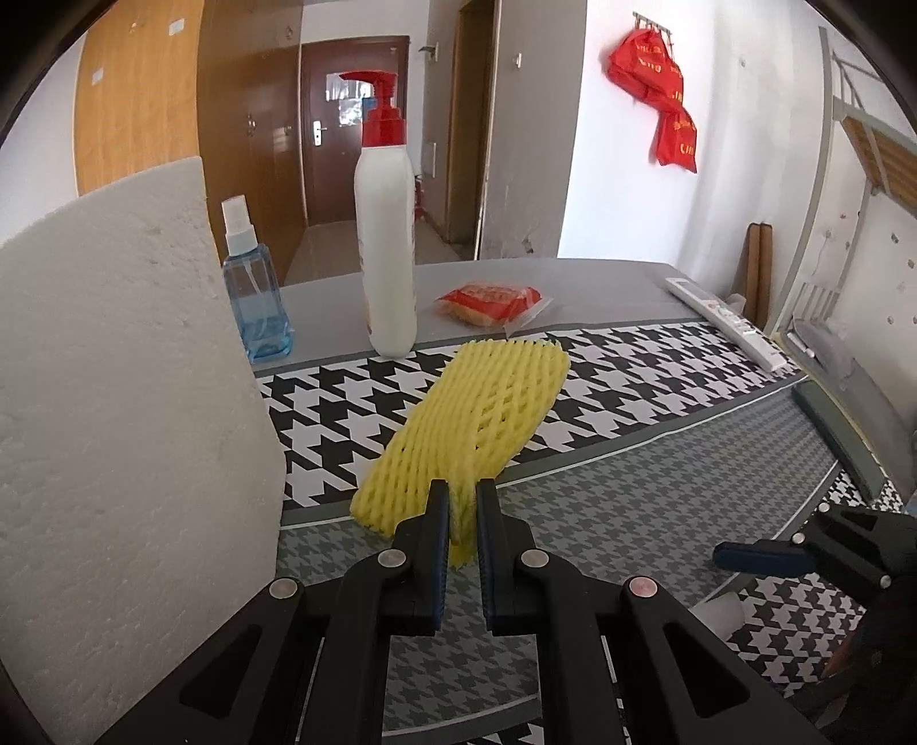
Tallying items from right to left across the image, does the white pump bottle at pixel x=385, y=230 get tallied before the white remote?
No.
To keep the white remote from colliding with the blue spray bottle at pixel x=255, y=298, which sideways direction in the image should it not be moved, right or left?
Left.
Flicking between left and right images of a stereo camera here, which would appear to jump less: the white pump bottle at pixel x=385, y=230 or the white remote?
The white remote.
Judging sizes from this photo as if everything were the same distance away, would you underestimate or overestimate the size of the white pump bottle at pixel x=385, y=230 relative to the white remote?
Overestimate.
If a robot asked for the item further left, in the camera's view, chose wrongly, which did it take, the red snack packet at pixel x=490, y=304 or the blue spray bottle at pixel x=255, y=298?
The red snack packet.
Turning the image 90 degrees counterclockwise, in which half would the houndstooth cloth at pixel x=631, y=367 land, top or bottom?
Top.
